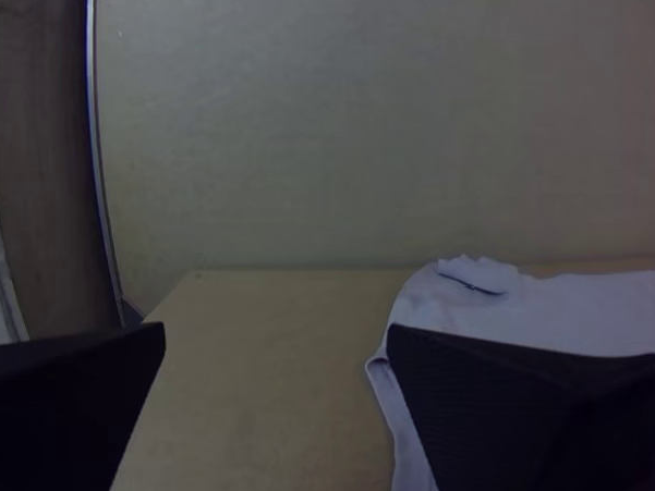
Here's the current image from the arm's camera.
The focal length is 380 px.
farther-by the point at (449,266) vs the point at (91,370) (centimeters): 47
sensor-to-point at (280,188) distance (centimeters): 57
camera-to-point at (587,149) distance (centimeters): 53
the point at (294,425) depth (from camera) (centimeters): 27
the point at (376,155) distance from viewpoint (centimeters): 55
